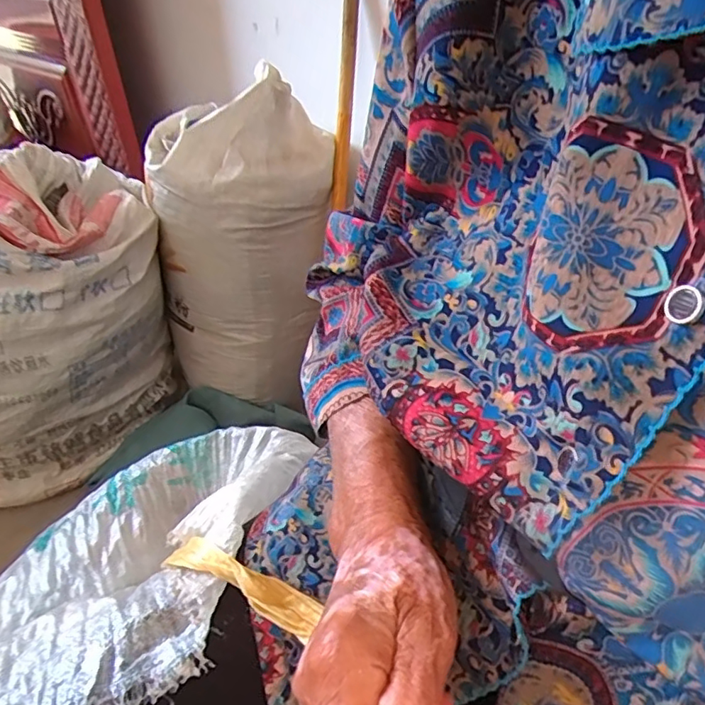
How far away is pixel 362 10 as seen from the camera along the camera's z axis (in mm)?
700

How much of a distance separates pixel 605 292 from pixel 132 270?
0.700 m

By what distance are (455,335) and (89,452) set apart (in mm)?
899

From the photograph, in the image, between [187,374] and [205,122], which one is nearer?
[205,122]

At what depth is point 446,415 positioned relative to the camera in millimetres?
231

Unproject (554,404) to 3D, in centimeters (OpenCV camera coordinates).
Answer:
(7.6, 2.0, 20.2)

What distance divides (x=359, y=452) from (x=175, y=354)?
0.831 meters

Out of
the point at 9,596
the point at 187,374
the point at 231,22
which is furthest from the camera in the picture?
the point at 187,374

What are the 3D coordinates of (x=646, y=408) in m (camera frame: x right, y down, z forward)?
(0.099, 0.019, 0.181)

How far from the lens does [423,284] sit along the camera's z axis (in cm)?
27.6

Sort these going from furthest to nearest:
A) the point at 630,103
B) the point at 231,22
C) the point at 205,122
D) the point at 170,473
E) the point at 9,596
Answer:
the point at 231,22
the point at 205,122
the point at 170,473
the point at 9,596
the point at 630,103

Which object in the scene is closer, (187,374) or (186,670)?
(186,670)

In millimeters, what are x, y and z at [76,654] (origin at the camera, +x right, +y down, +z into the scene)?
(-160, 176, 311)

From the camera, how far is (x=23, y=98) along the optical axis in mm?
1149

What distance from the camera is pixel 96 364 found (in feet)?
2.618

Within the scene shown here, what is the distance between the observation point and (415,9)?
0.823 ft

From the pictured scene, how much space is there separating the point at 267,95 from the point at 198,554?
1.814 feet

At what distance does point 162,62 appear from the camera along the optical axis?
1024 mm

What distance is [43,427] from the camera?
0.824 meters

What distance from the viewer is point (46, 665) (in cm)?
31.4

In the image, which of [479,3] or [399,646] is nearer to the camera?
[399,646]

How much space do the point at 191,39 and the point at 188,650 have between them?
110.2 centimetres

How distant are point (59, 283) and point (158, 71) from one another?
0.569 metres
